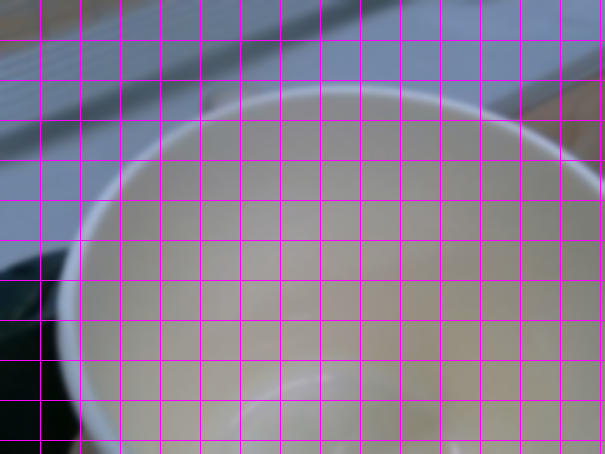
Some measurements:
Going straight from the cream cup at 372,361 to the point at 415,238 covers 4 centimetres.
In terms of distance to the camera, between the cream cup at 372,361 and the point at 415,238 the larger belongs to the cream cup at 372,361.
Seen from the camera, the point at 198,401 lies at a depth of 12 centimetres.
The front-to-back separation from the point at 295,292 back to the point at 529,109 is 13 centimetres.
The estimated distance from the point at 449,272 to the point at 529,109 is 17 centimetres.
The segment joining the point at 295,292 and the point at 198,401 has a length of 3 centimetres.
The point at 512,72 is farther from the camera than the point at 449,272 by 13 centimetres.
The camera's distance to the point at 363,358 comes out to 14 centimetres.
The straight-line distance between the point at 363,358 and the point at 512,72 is 16 centimetres.
